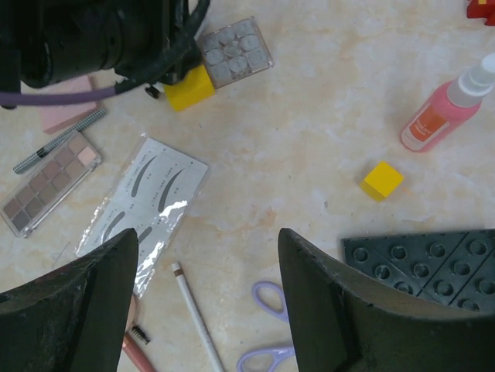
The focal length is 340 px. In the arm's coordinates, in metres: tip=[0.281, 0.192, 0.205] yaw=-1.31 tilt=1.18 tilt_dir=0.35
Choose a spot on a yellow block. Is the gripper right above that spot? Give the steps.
Yellow block: at (195, 89)
Where the gripper would land: (249, 265)
Offset right in the picture ≈ -0.051 m
Offset up in the picture ≈ 0.183 m
Picture right, in the arm's axes = (cos(yaw), sin(yaw)) = (cos(-1.31), sin(-1.31)) = (0.258, -0.966)
Picture up, in the arm's axes = (-sin(yaw), cos(yaw)) = (0.966, 0.258)
Move = offset right × picture right + offset up × picture up = -0.051 × (0.258, -0.966) + 0.183 × (0.966, 0.258) = (0.164, 0.096) m
Target = tip + move = (0.281, 0.192) + (0.164, 0.096) = (0.445, 0.288) m
Distance to move = √(0.164² + 0.096²) = 0.190 m
Lined up (within 0.02 m)? 0.190 ≥ 0.02, so no
